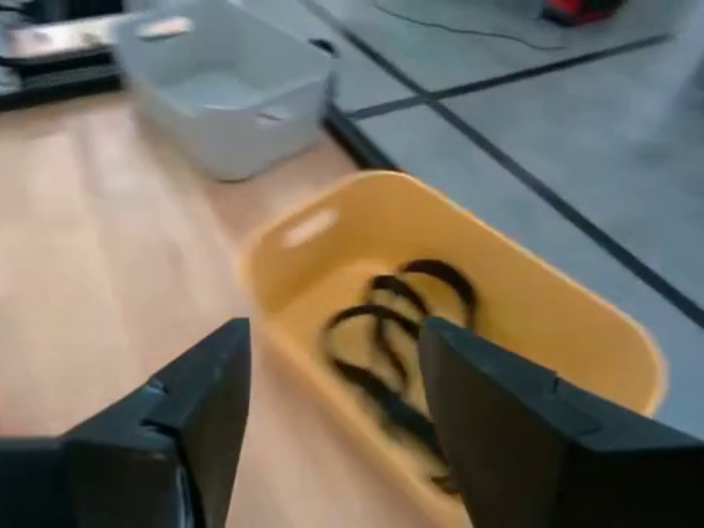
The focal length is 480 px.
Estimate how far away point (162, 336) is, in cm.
32.4
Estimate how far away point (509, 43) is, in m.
2.511
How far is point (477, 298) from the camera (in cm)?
32.2
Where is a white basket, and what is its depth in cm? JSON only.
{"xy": [231, 78], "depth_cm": 54.1}
